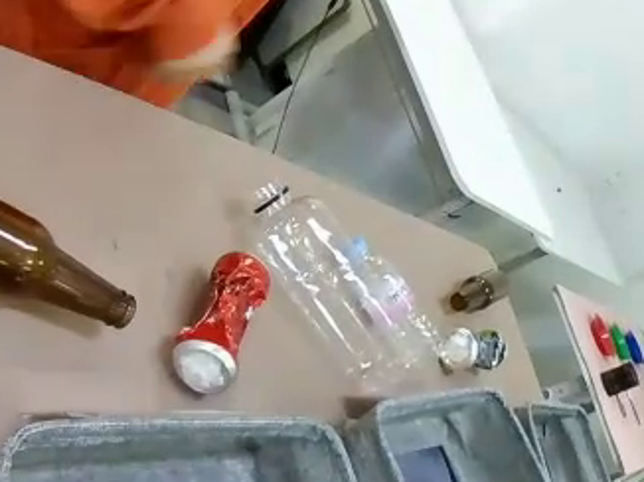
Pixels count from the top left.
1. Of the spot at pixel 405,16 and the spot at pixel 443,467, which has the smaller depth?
The spot at pixel 443,467 is nearer.
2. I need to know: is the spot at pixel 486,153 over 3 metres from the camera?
no
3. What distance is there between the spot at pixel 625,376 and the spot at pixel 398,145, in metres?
My estimate is 1.09 metres.
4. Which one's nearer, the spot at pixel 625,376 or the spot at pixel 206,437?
The spot at pixel 206,437 is closest.
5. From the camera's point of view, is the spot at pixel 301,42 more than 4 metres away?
no
